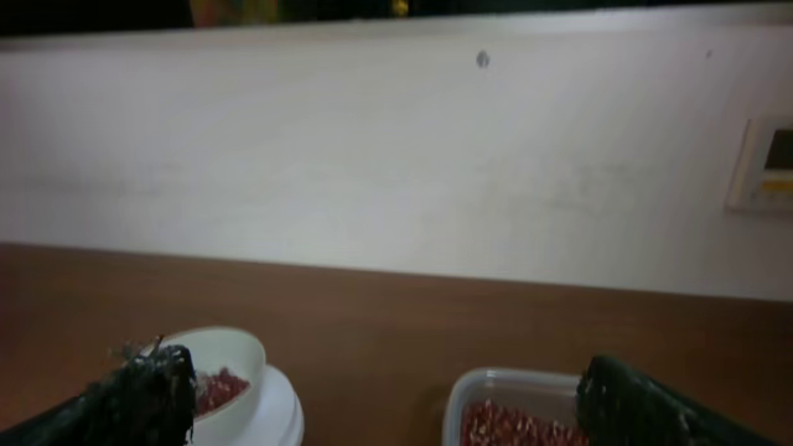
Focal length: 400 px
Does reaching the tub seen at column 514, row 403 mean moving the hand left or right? Easy: right.
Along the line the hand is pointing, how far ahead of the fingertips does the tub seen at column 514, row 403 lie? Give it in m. Approx. 0.171 m.
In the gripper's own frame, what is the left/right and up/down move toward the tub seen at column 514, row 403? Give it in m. It's 0.101 m to the right and 0.206 m down in the gripper's frame.
